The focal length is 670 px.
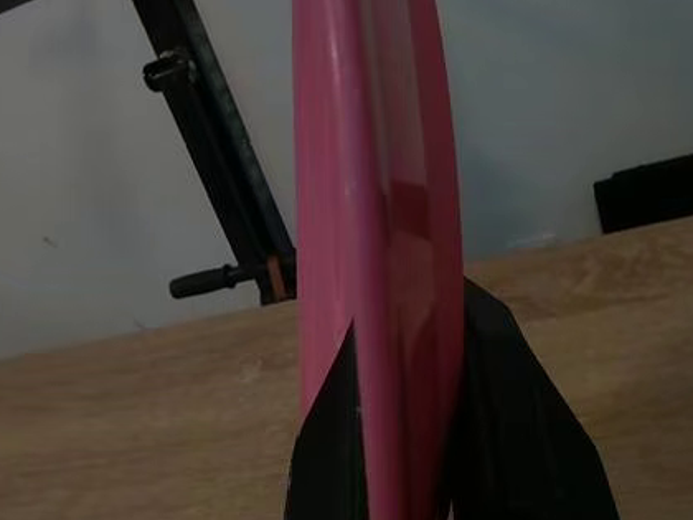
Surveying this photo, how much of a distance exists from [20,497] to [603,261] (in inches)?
14.06

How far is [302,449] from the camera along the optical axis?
0.236 feet

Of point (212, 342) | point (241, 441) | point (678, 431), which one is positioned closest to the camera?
point (678, 431)

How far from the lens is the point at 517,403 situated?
7.3 cm

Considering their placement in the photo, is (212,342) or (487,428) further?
(212,342)

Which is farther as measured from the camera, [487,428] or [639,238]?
[639,238]

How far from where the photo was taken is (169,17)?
78.3cm

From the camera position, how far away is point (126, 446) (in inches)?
15.45

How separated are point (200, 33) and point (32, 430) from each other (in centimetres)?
54.2

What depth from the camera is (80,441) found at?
41.8 centimetres

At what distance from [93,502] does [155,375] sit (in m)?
0.119

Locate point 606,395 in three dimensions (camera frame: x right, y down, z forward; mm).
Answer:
(112, 58, 293)

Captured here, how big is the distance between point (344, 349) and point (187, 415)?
34.7 cm

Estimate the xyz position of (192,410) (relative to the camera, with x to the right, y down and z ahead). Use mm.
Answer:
(-92, 89, 406)

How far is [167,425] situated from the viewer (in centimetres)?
40.0

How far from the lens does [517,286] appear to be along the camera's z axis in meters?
0.398

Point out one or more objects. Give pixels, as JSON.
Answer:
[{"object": "plate", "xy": [368, 203]}]

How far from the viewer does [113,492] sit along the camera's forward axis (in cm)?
35.4
